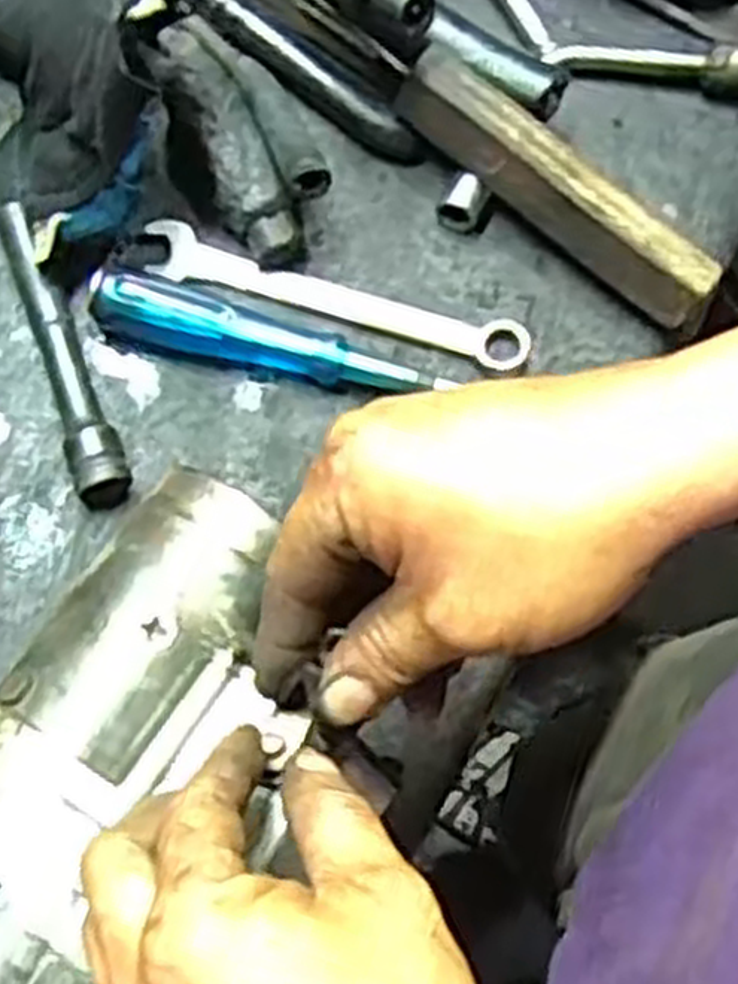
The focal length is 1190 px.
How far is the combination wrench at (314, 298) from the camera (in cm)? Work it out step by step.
Opposite edges: (144, 233), (532, 346)
Real size parallel to the image plane ≈ 17.0 cm
Apparent size = √((532 - 144)² + (346 - 233)²) = 404 px
Depth = focal length · real size / apparent size = 1190 · 17.0 / 404 = 50.1 cm
